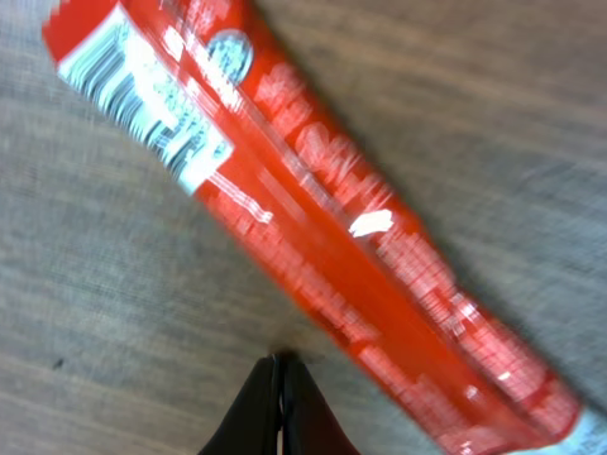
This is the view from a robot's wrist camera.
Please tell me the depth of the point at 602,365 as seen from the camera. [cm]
9.1 centimetres
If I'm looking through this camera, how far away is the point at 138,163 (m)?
0.083 metres
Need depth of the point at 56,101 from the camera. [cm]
8.1 centimetres
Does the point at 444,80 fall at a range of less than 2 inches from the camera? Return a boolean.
false
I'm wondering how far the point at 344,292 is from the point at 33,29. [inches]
3.2 inches
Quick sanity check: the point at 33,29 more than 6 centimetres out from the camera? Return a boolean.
true
